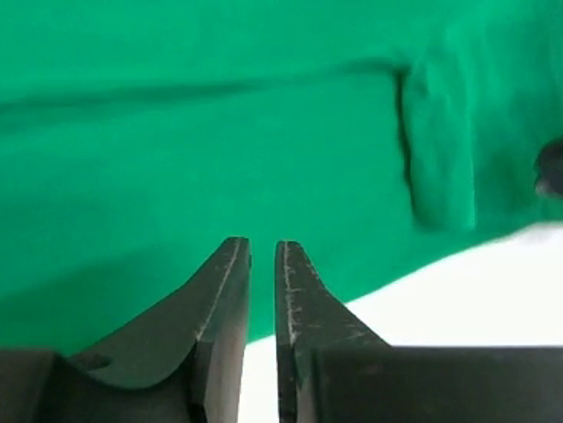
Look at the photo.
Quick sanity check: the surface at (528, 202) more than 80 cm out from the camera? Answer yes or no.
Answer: No.
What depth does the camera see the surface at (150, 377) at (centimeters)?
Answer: 6.7 cm.
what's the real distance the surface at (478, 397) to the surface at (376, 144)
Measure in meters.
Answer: 0.233 m.
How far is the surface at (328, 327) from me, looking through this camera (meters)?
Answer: 0.090 m.
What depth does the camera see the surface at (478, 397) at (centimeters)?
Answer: 3.3 cm.
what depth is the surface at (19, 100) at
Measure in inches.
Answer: 6.7 in.
